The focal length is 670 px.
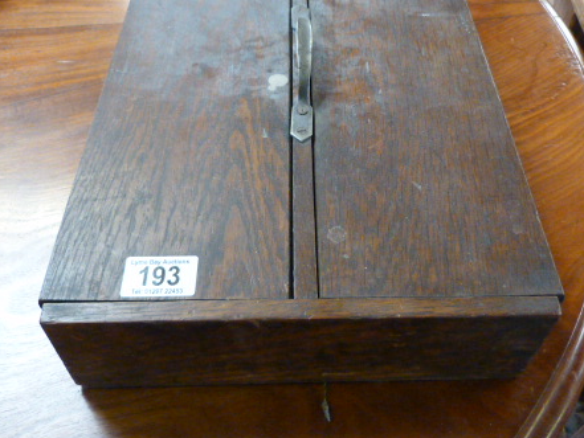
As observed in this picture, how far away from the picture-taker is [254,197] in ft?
1.86

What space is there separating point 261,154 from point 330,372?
0.65ft

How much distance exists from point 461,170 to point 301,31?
23 cm

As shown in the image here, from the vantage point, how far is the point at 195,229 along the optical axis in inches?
21.3

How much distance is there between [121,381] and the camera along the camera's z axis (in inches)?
22.0

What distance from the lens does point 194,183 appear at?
0.58 m

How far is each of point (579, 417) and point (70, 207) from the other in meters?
1.14

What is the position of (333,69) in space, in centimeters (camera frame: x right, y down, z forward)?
(4, -16, 69)

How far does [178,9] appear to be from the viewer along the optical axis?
2.47 ft

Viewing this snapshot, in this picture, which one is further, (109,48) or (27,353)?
(109,48)

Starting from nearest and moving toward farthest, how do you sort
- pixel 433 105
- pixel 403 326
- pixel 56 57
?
pixel 403 326, pixel 433 105, pixel 56 57

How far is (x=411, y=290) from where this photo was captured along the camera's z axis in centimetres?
50

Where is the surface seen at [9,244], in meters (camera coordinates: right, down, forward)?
(-0.26, 0.02, 0.65)

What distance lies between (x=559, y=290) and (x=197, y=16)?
1.58ft

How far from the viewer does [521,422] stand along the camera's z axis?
21.3 inches

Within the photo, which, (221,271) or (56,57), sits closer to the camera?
(221,271)

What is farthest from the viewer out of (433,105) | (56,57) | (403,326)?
(56,57)

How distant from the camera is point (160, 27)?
731 millimetres

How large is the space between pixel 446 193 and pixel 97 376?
0.32 meters

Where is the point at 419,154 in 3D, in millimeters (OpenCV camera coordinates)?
(116, -59, 603)

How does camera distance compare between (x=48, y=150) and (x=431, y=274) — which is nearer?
(x=431, y=274)

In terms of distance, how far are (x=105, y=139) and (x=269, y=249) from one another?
0.20 metres

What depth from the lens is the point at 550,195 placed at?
698mm
